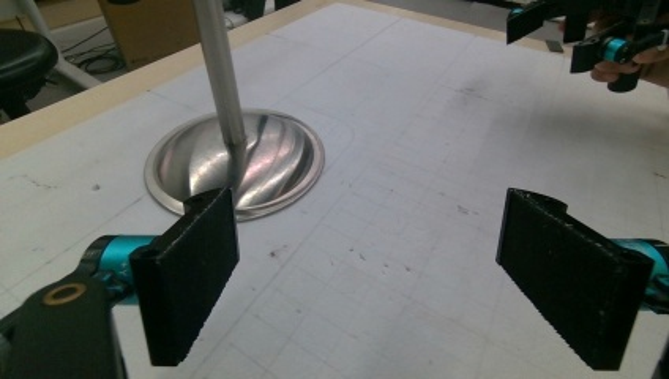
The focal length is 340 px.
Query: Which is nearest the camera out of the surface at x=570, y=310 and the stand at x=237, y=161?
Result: The surface at x=570, y=310
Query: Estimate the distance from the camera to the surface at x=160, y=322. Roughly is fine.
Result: 67 mm
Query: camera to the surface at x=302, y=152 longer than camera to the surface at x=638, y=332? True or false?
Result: True
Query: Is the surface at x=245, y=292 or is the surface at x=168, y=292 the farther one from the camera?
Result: The surface at x=245, y=292
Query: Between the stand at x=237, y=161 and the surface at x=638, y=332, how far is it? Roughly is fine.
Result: 290 mm
